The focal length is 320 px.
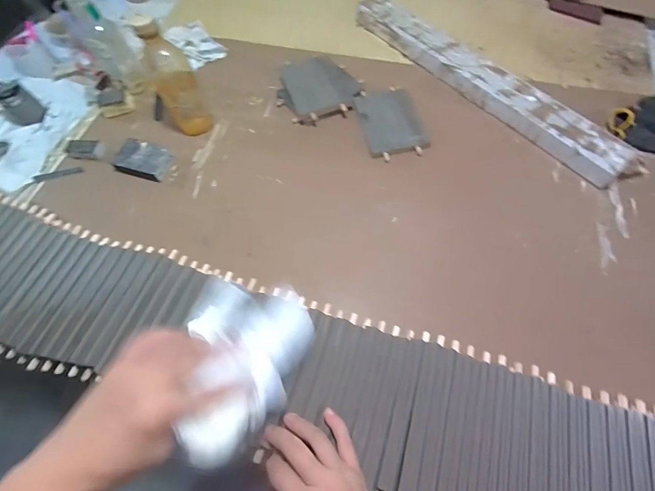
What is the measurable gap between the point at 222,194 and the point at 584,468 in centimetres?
62.1

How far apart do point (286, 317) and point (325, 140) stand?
42.0 centimetres

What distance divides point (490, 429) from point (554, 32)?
0.896 meters

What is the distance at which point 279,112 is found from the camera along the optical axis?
681 mm

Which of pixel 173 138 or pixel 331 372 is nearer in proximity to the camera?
pixel 331 372

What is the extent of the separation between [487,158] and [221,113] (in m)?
0.582

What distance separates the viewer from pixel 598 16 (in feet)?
2.474

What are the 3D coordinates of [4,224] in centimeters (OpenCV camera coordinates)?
(-47.2, -3.1, 46.2)

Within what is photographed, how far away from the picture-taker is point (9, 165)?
0.680 metres

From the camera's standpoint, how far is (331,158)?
2.045 ft

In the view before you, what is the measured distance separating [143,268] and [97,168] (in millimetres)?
335

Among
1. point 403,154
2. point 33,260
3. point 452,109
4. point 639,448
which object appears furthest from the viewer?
point 452,109

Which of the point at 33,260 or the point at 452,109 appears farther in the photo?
the point at 452,109

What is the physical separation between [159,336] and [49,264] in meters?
0.268

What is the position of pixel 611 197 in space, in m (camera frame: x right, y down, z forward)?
(0.505, -0.086, 0.563)

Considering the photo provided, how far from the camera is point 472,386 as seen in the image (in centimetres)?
34.6

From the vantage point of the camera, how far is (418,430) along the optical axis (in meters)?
0.335

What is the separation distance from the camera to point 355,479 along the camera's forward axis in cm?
29.5

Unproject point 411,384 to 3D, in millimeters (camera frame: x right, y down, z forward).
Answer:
(93, 154, 351)

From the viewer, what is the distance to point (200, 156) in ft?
2.096

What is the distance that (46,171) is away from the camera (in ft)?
2.116

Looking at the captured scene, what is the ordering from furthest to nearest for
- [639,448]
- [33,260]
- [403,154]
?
1. [403,154]
2. [33,260]
3. [639,448]

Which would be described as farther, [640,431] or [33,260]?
[33,260]
